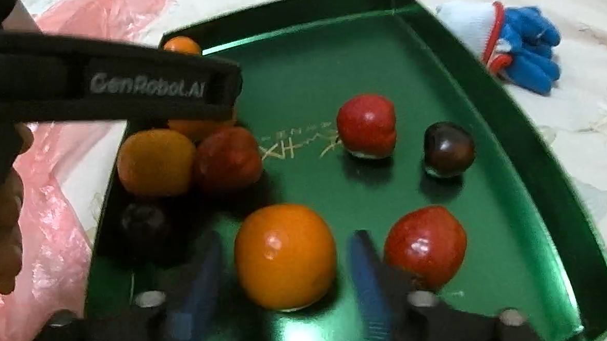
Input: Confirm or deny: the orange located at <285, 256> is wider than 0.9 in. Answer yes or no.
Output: Yes
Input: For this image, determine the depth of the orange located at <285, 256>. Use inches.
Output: Around 3.9 in
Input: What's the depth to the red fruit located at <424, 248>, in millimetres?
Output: Around 103 mm
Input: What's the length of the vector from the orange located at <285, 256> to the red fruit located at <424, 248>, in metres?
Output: Around 0.050 m
